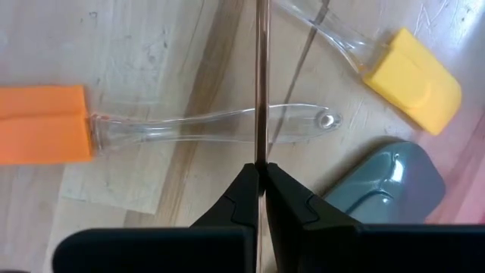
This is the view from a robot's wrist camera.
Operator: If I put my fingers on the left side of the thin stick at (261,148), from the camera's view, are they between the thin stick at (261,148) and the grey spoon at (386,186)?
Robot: no
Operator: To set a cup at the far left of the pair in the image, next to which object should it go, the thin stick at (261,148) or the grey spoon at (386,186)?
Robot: the thin stick
